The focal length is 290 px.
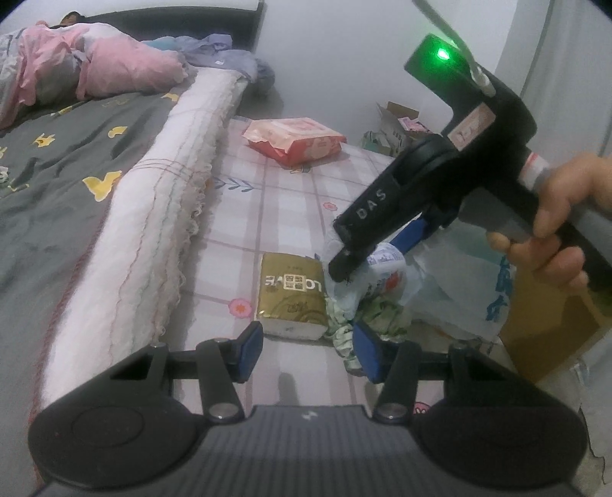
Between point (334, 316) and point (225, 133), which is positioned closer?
point (334, 316)

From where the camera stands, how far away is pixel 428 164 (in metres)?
0.125

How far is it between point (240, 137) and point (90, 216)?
0.392 meters

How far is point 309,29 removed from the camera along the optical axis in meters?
1.380

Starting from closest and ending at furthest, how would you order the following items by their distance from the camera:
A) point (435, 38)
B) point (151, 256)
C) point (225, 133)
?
1. point (435, 38)
2. point (151, 256)
3. point (225, 133)

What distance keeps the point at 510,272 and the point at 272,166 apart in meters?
0.381

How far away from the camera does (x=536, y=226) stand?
12.3 centimetres

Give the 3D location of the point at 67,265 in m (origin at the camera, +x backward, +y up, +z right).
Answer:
(-0.133, -0.003, -0.154)

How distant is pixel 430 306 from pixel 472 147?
15.3cm

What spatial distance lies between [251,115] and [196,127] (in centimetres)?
164.7

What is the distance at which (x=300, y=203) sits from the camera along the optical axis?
385 millimetres

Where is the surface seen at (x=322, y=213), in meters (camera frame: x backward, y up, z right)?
(-0.380, 0.064, 0.020)

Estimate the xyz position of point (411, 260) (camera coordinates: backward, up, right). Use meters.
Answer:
(-0.245, 0.000, 0.093)

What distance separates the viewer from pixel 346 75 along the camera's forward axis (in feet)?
5.336

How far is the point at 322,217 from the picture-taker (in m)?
0.374

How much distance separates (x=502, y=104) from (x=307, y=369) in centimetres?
21.9

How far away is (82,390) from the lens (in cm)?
5.3

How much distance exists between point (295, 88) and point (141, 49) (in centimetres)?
132.1

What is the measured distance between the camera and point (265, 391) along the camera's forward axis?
185 mm

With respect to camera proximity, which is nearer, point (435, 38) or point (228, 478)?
point (228, 478)

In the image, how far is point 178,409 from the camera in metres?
0.056

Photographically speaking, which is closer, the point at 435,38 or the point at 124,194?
the point at 435,38

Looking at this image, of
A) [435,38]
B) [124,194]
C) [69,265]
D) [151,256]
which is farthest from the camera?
[124,194]
